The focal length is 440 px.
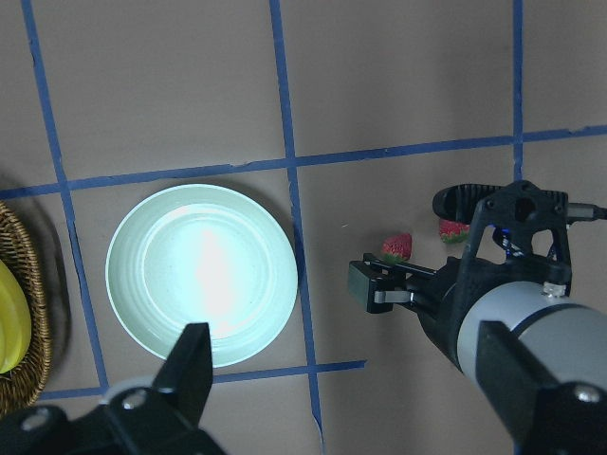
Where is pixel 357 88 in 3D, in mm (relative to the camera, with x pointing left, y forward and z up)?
(-46, 447, 139)

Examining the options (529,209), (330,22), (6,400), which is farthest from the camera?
(6,400)

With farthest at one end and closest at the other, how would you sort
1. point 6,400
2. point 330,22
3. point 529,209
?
point 6,400 > point 330,22 > point 529,209

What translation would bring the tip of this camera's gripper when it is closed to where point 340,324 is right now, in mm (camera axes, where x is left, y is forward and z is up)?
(-21, 337, -72)

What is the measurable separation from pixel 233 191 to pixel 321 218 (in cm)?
9.6

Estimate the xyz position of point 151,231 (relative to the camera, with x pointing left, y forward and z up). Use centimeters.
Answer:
(16.6, 46.0, -0.6)

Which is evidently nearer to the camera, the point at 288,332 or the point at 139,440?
the point at 139,440

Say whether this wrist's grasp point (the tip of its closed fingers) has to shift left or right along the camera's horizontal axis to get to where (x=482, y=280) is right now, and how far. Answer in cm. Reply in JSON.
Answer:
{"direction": "right", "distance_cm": 9.5}

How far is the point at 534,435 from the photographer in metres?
0.080

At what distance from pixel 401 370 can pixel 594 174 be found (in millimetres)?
299

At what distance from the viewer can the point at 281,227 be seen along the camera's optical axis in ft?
1.549

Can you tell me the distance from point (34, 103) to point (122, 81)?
0.091m

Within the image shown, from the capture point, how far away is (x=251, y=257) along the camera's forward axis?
0.470 metres

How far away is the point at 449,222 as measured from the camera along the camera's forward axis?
0.453 m

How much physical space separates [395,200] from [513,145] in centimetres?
13.4

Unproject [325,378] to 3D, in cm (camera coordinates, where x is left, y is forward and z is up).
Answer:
(-1.7, 50.9, -17.5)

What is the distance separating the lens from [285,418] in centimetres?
51.8

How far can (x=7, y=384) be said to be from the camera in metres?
0.487

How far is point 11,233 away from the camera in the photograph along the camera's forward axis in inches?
17.54

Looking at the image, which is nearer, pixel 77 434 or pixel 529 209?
pixel 77 434

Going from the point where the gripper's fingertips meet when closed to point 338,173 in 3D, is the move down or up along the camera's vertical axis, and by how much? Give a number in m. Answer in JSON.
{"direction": "up", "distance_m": 0.093}

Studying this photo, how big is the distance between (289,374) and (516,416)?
1.364 ft

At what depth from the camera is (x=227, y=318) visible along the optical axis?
1.588ft

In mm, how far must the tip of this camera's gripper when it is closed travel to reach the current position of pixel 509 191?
159

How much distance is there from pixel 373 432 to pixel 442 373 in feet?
0.356

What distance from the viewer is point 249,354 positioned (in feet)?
1.572

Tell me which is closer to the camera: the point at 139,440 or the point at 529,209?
the point at 139,440
